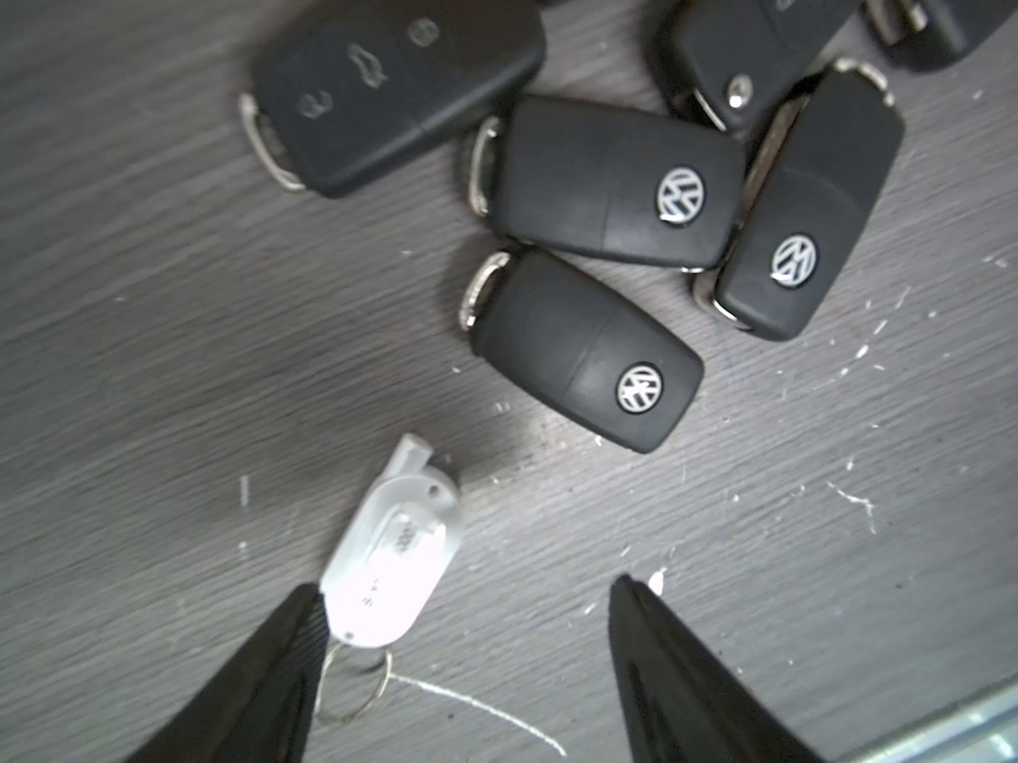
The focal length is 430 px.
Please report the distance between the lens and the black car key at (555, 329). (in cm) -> About 11.0 centimeters from the camera.
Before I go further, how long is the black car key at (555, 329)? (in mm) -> Roughly 67 millimeters at its longest.
